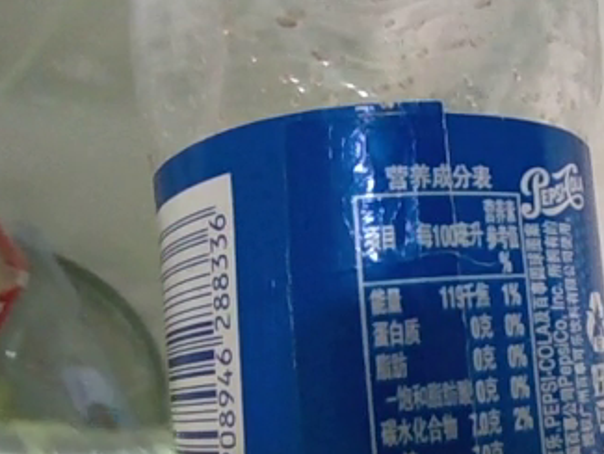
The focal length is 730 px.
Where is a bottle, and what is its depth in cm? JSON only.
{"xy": [367, 40], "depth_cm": 9.1}
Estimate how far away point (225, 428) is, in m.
0.078
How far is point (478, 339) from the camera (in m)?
0.077
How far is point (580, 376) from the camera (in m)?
0.081
